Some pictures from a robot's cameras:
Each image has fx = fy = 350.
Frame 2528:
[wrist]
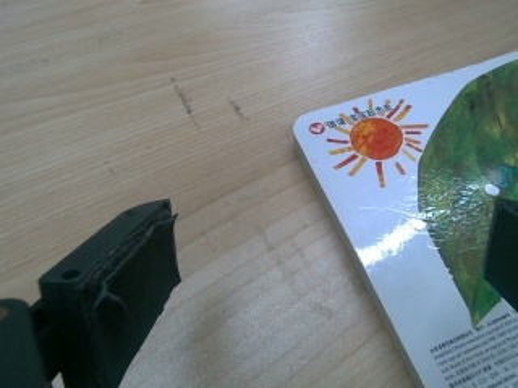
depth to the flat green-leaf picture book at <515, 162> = 132mm.
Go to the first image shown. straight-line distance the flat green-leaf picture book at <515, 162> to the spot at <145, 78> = 181mm.
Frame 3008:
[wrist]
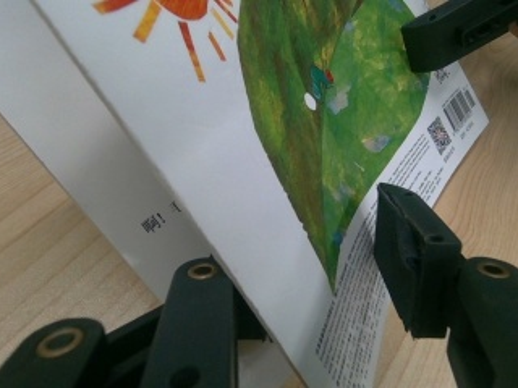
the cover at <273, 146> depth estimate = 78mm.
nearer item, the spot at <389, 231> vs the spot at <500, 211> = The spot at <389, 231>.
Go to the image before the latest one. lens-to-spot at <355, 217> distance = 127mm.
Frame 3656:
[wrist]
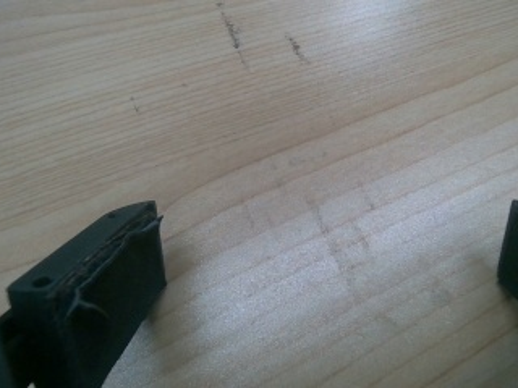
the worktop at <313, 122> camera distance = 120mm.
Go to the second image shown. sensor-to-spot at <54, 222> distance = 136mm.
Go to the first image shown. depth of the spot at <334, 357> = 111mm.
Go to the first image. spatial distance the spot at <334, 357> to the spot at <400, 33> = 184mm.
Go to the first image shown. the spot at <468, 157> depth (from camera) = 135mm.
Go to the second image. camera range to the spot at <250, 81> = 75mm.
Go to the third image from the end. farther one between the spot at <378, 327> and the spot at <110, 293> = The spot at <378, 327>.
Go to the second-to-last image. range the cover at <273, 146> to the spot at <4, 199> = 114mm.
